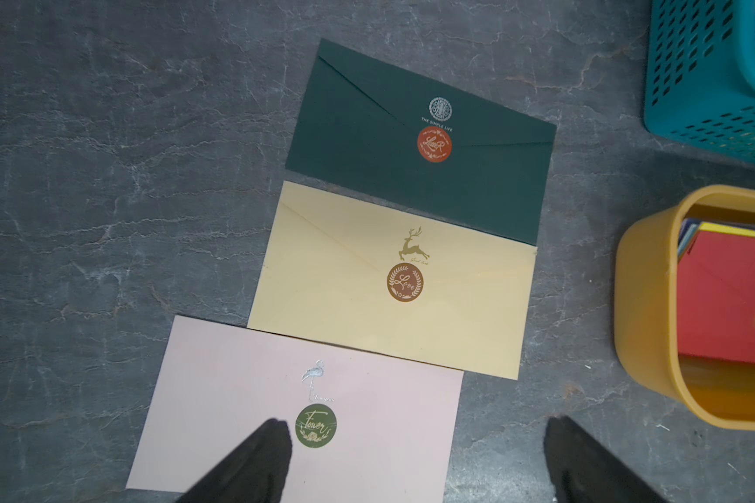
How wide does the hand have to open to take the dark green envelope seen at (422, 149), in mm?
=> About 108 millimetres across.
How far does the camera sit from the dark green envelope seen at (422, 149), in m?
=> The depth is 0.251 metres.
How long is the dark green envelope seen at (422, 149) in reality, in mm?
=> close to 218 millimetres
